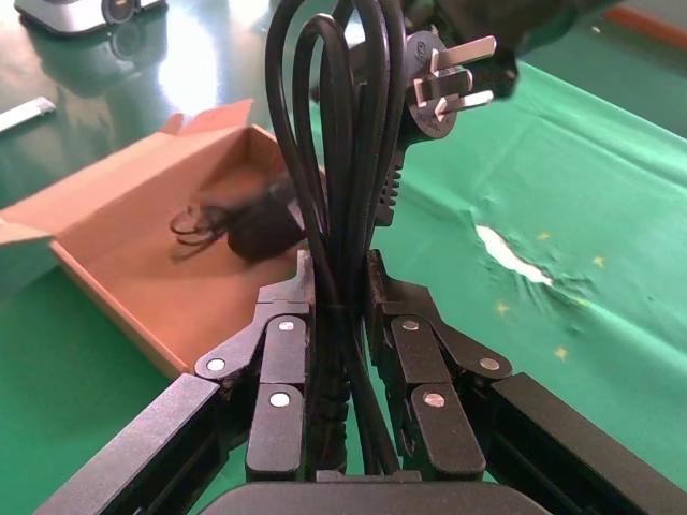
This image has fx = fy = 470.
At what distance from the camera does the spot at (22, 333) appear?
About 15.4 in.
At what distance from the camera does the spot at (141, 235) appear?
About 19.0 in.
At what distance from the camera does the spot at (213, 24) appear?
About 93.9 in.
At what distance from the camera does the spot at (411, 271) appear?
About 20.0 in.
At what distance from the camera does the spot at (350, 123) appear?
About 5.5 in.
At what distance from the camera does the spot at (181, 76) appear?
About 82.1 in.
